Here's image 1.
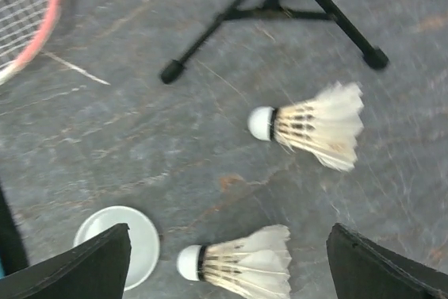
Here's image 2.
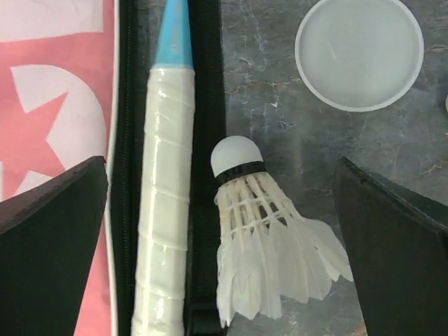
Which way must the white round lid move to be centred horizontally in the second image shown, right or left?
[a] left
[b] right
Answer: [a]
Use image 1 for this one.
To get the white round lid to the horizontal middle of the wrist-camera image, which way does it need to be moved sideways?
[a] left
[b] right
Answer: [b]
